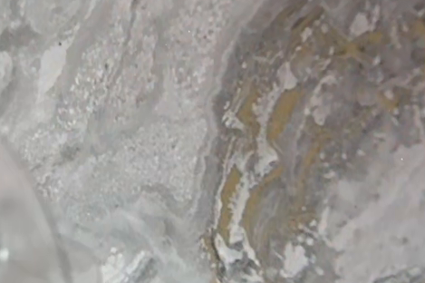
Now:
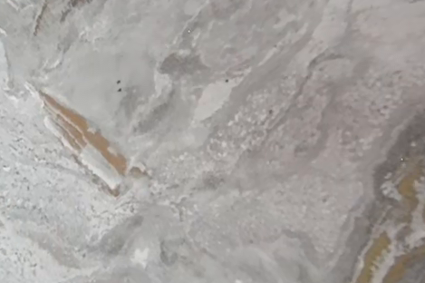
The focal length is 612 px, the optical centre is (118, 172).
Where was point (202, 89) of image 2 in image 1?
[40, 58]
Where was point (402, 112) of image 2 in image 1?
[227, 32]
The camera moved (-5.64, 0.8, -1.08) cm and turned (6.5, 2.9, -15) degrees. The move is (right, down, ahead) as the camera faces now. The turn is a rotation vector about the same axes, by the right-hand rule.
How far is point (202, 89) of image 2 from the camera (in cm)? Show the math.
Same point in image 1: (40, 58)
Lens distortion: small, but non-square pixels can throw off triangulation
Estimated depth ≈ 20.7 cm
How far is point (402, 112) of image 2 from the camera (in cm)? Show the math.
Same point in image 1: (227, 32)
Lens distortion: small, but non-square pixels can throw off triangulation
Estimated depth ≈ 17.8 cm
